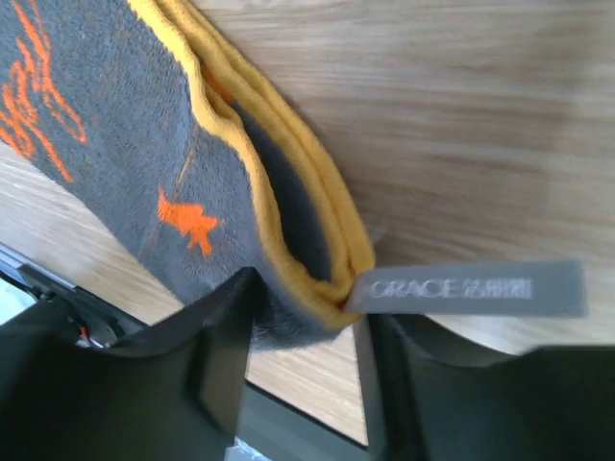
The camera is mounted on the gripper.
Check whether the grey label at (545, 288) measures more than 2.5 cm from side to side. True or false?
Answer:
false
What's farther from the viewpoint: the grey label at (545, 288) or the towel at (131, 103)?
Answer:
towel
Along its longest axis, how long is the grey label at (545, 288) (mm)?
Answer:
54
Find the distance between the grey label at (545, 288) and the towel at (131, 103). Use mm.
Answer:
152
